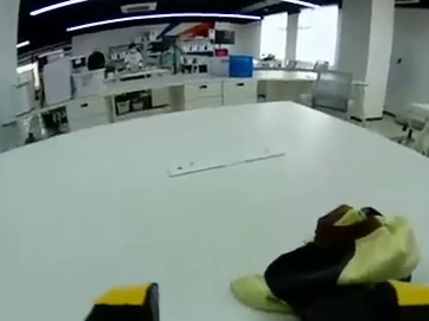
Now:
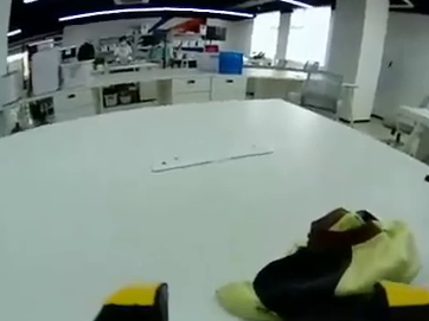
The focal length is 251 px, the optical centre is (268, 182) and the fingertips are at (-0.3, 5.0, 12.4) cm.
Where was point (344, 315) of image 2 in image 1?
[347, 304]
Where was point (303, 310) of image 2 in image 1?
[310, 300]
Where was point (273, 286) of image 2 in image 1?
[282, 277]
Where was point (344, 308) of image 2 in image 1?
[347, 298]
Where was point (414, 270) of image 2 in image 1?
[412, 261]
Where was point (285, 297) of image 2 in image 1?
[293, 288]
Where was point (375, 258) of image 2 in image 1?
[375, 251]
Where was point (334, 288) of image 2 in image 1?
[337, 277]
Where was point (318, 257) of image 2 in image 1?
[324, 252]
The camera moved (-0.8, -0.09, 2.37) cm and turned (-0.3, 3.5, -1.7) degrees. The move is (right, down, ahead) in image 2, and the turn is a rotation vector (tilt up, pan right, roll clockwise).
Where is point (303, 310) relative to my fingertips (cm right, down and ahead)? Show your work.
Match in image 1: (310, 300)
Lens distortion: too large to triangulate
Depth: about 20.2 cm
Right of the camera: about 3.2 cm
Down from the camera: about 11.5 cm
From the fingertips = (right, down, depth) - fingertips = (3.2, 11.5, 20.2) - (-0.3, 5.0, 12.4) = (3.5, 6.5, 7.8) cm
Would closing now pinch that exact spot? no
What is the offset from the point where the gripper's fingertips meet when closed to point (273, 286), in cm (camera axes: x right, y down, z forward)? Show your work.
Match in image 1: (282, 277)
Lens distortion: too large to triangulate
Depth: about 21.4 cm
Right of the camera: about 0.5 cm
Down from the camera: about 9.4 cm
From the fingertips = (right, down, depth) - fingertips = (0.5, 9.4, 21.4) - (-0.3, 5.0, 12.4) = (0.8, 4.4, 9.0) cm
Would closing now pinch that exact spot? no
